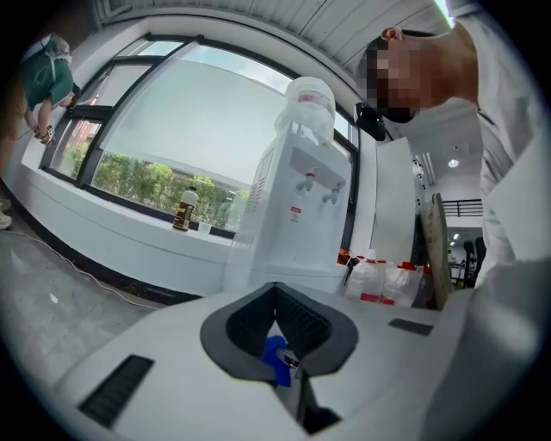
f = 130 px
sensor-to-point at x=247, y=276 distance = 0.293 m
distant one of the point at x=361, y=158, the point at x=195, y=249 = the point at x=361, y=158
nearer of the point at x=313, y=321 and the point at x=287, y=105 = the point at x=313, y=321
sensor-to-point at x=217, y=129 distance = 0.908 m
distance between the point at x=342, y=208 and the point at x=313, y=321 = 0.445 m
